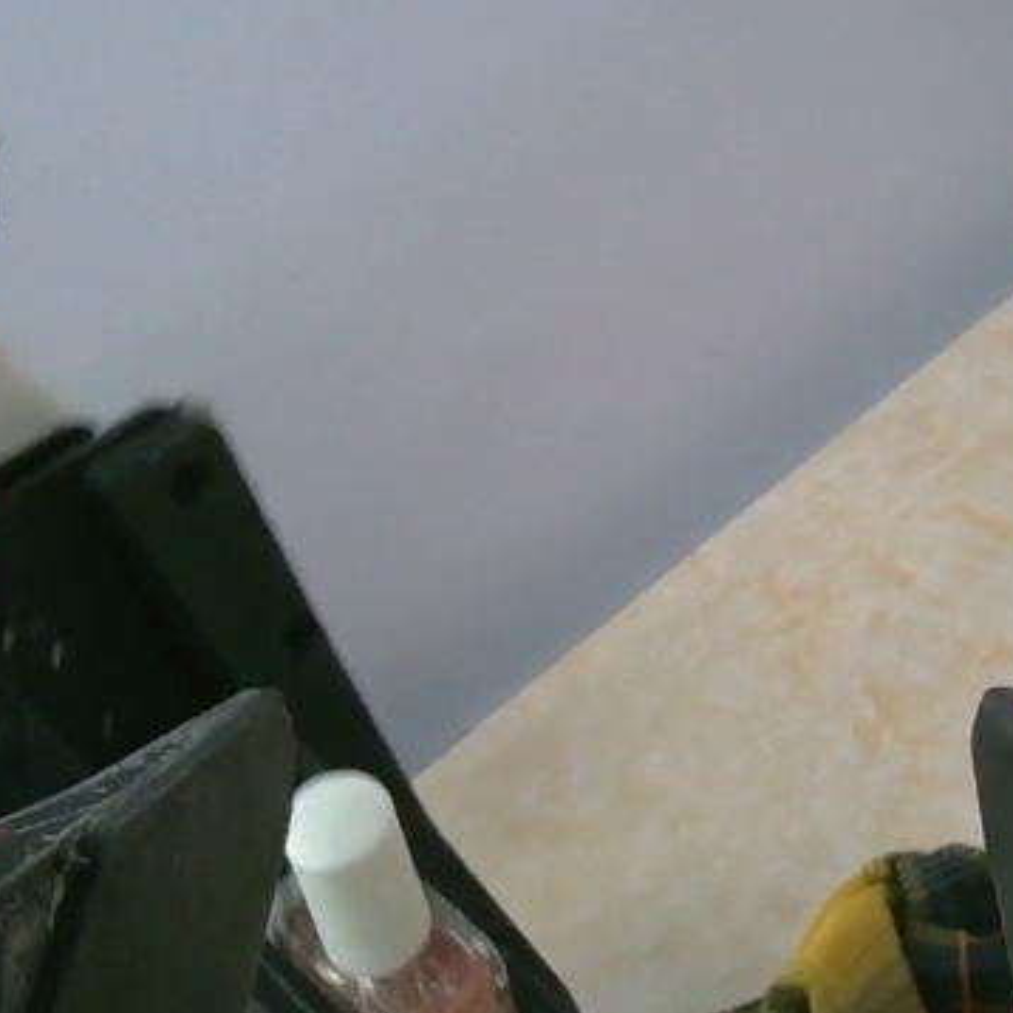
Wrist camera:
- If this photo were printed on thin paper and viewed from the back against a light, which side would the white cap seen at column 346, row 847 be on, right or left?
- right
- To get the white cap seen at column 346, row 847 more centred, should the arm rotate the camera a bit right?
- no
